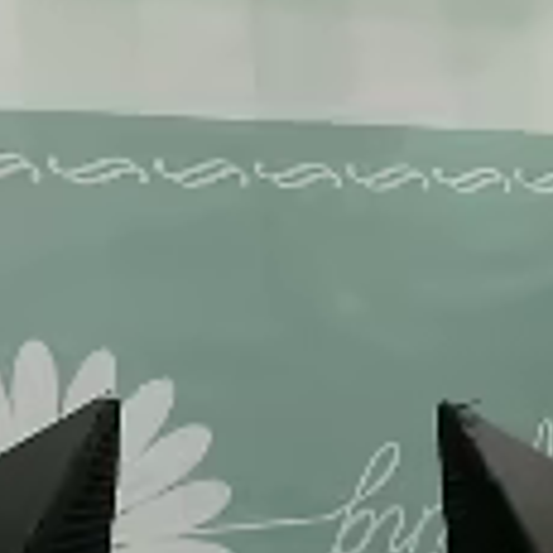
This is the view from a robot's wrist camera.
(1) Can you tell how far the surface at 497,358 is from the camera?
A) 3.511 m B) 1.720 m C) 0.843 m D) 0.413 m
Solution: D)
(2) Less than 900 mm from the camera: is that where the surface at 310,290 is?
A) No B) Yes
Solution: B)
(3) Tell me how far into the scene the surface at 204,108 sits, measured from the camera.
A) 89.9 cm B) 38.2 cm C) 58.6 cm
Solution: B)
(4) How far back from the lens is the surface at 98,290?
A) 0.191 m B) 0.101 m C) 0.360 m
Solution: C)
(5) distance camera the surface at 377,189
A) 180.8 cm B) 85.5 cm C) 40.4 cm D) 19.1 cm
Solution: C)
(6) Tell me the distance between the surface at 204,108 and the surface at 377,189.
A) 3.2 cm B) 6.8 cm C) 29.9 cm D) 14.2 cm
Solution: B)
